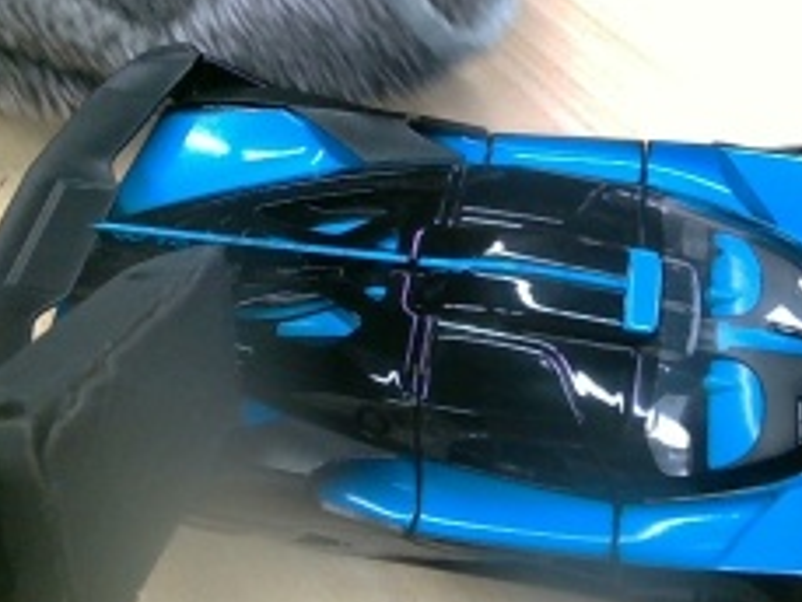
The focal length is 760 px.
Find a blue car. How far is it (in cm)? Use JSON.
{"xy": [576, 327], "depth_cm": 9.4}
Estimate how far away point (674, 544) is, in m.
0.090
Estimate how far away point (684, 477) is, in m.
0.092
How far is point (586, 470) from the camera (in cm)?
9.2
